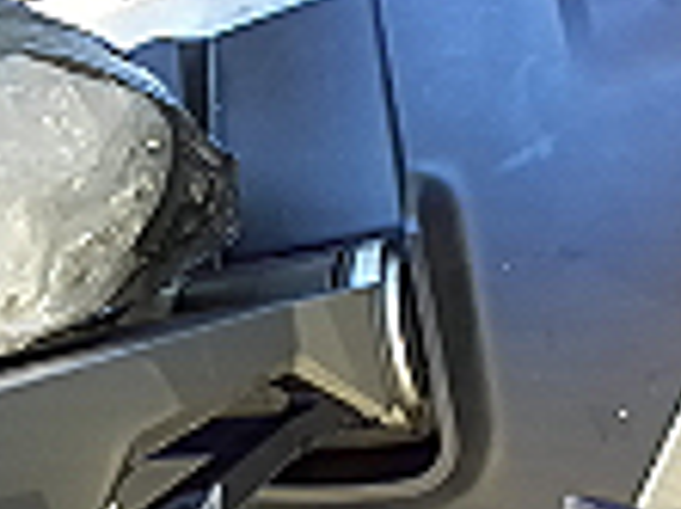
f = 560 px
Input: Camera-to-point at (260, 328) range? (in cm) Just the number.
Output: 23.2
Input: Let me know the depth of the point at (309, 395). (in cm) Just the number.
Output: 28.5
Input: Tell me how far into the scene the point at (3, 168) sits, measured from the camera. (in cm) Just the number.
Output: 22.8
